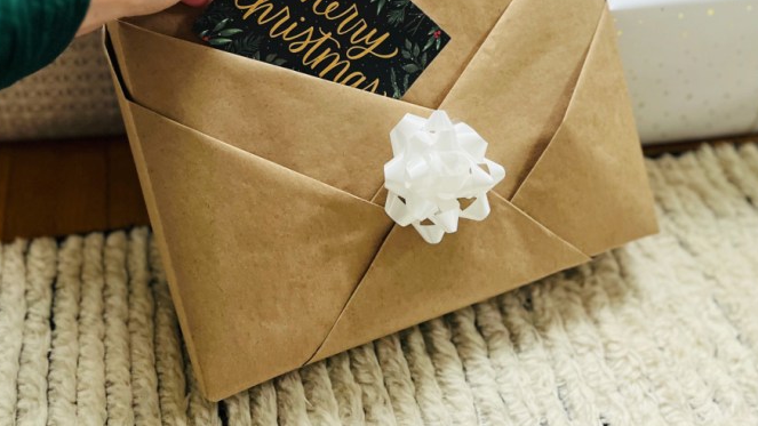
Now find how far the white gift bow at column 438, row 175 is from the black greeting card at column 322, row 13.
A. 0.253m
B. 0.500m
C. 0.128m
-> C. 0.128m
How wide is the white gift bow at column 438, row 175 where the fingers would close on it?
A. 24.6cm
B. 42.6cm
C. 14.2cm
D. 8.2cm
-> D. 8.2cm
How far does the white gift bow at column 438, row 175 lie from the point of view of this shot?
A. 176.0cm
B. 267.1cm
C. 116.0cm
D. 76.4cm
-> D. 76.4cm
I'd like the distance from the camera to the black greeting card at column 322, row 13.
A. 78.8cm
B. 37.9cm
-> A. 78.8cm
